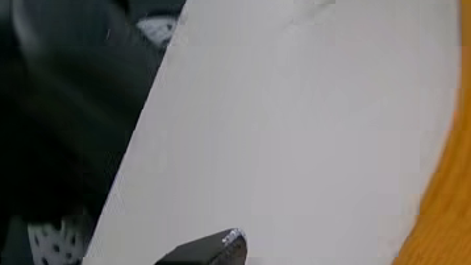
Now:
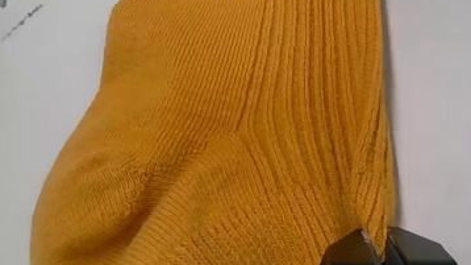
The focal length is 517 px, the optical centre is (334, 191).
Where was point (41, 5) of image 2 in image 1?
out of view
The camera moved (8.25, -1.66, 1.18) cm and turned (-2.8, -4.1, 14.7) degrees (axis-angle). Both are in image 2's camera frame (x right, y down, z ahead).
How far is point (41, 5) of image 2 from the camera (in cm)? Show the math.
Match in image 1: out of view, so can't triangulate
Depth: about 15.3 cm
